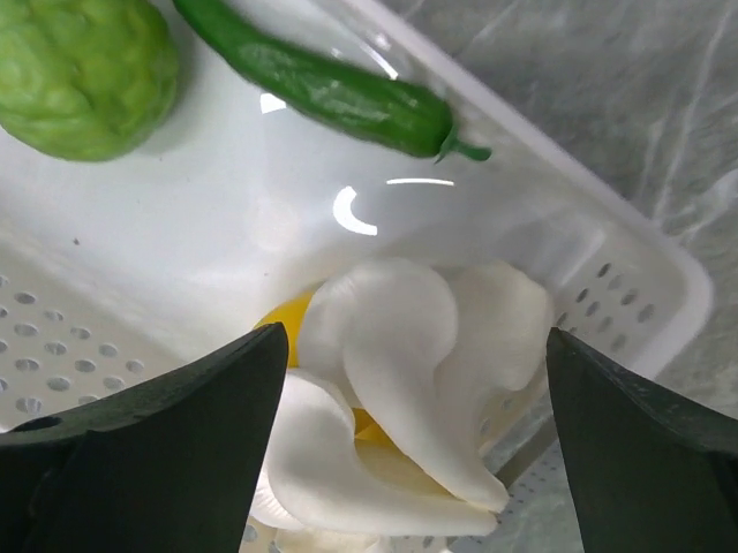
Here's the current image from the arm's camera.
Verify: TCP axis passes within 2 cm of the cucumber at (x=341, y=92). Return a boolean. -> false
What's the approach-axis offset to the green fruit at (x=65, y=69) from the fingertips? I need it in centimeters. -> 7.6 cm along the approach axis.
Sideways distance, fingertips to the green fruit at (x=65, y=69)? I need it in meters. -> Roughly 0.119 m to the left for the green fruit at (x=65, y=69).
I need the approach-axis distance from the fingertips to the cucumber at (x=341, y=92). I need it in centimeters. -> 9.9 cm ahead.
